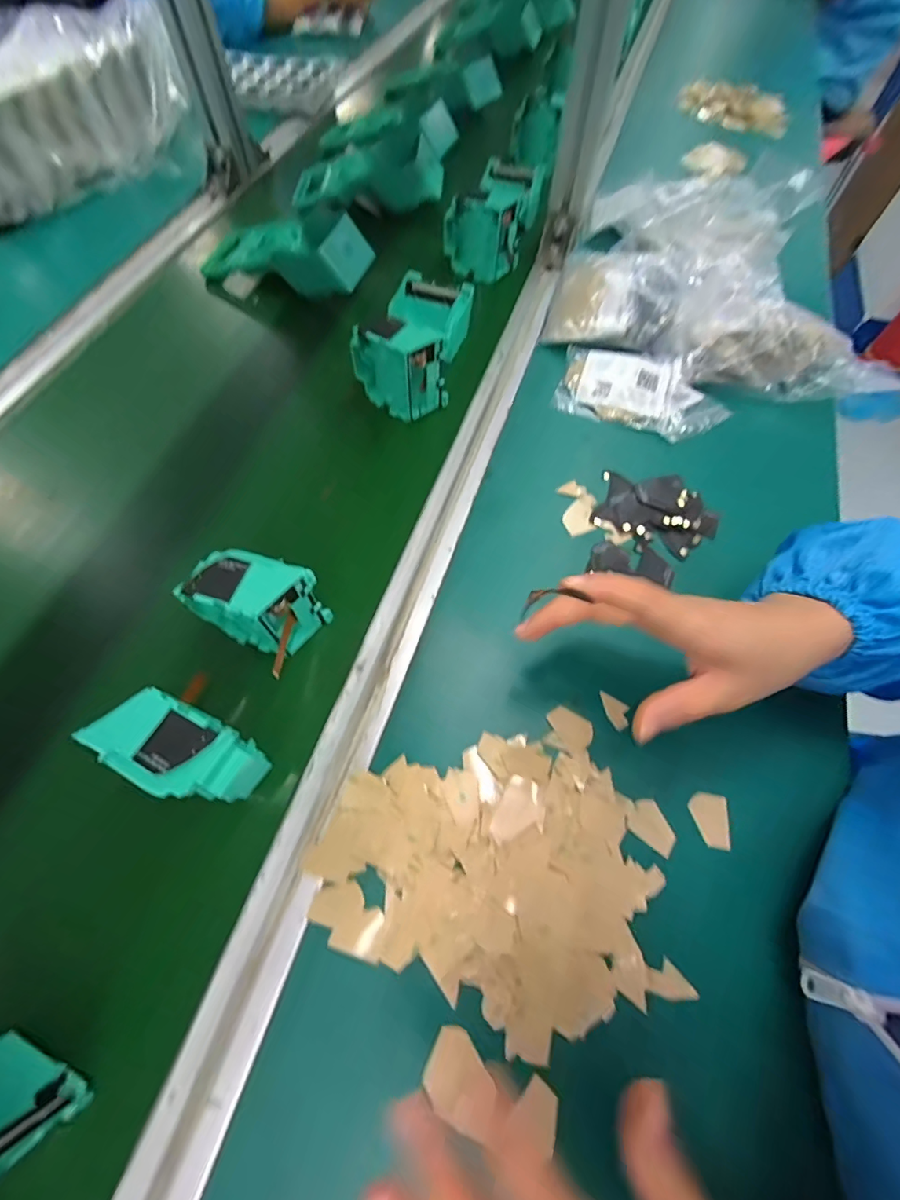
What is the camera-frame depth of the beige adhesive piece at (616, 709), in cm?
32.1
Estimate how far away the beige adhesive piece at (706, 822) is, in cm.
29.2
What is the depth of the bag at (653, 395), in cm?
44.0
